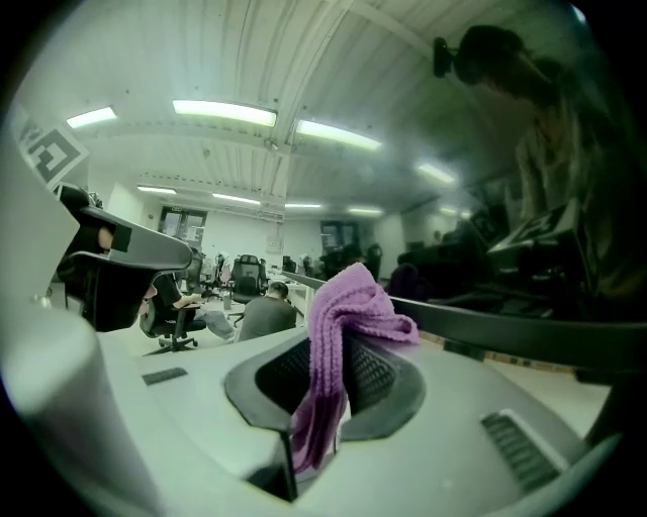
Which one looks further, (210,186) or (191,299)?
(210,186)

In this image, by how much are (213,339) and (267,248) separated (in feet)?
11.722

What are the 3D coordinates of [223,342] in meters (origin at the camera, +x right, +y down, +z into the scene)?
(-1.321, 1.120, 1.559)

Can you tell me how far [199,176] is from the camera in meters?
2.779

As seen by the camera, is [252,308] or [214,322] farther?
[214,322]

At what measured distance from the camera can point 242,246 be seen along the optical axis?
4536 millimetres

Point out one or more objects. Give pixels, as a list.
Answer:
- purple cloth [351, 298]

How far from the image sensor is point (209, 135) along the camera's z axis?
60.58 inches

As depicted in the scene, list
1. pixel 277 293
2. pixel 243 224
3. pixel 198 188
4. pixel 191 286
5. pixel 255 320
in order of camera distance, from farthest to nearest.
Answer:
1. pixel 243 224
2. pixel 198 188
3. pixel 191 286
4. pixel 277 293
5. pixel 255 320

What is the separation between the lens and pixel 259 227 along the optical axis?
15.734 feet

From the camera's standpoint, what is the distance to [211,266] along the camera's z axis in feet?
10.354

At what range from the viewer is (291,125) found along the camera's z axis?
5.627 ft

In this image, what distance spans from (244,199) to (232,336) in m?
3.170

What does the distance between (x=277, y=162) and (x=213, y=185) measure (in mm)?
2142

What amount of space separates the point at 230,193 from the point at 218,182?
0.429m

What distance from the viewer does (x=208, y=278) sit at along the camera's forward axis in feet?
10.096

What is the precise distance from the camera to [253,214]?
4738 millimetres

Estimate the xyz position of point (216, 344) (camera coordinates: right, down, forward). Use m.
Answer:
(-1.354, 1.100, 1.457)
